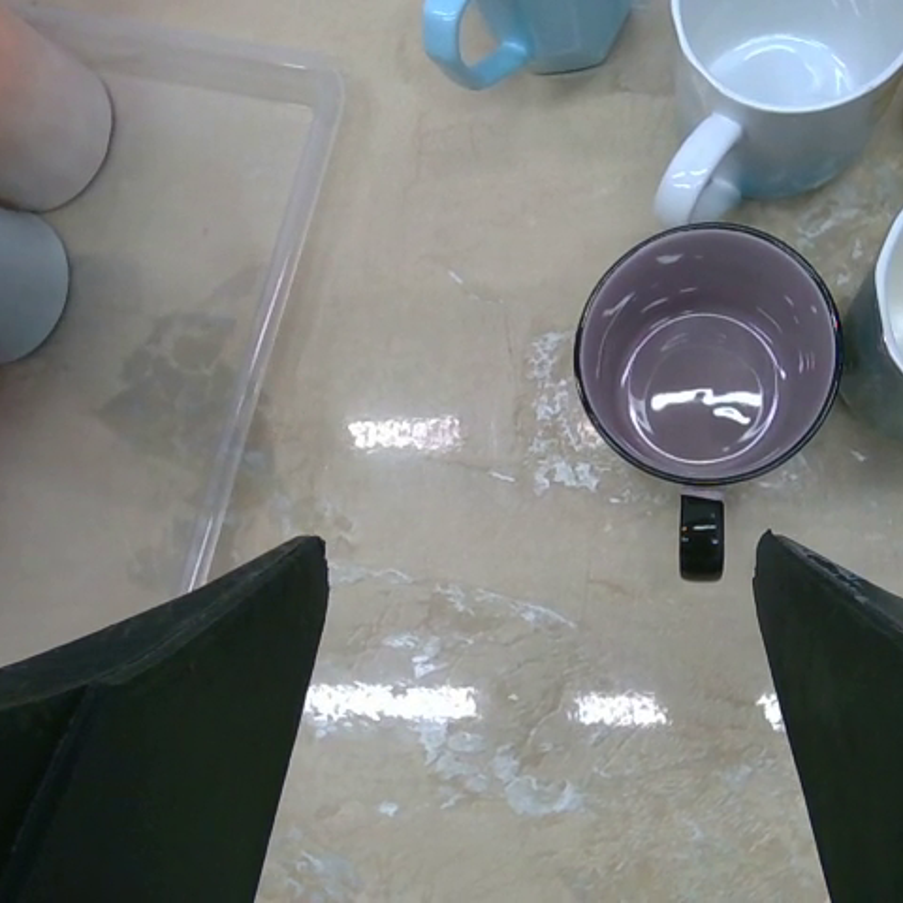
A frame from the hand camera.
1. Suppose a light puff of air blows the dark handle @ [700, 512] slightly toward the camera's right. Do the dark handle @ [700, 512] and the light blue mug @ [544, 36] end up further apart or closer together?
(1) further apart (2) closer together
(1)
2. With pixel columns counted from the left edge, is the dark handle @ [700, 512]'s column minus the centre column positive or negative?
(1) negative (2) positive
(2)
